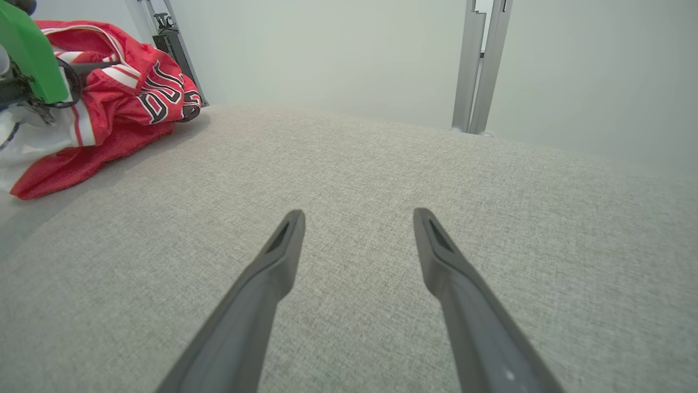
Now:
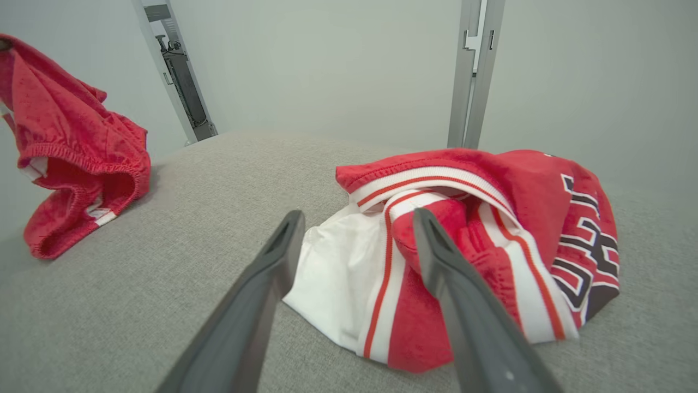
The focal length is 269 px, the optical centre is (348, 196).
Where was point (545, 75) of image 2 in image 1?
[566, 41]
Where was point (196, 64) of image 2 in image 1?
[187, 37]
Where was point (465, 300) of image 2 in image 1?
on the gripper
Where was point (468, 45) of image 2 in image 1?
[477, 8]
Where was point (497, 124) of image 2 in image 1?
[509, 99]
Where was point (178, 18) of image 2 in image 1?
out of view
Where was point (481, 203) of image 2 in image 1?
moved
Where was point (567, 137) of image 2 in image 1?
[589, 114]
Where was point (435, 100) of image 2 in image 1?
[440, 72]
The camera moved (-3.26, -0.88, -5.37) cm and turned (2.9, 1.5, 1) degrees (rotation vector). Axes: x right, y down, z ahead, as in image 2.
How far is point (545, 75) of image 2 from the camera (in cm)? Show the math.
In image 1: (566, 41)
Lens distortion: too large to triangulate
Estimated depth ≈ 52.0 cm
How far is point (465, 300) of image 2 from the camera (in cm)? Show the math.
In image 1: it moves with the camera, so can't triangulate
Estimated depth ≈ 6.8 cm
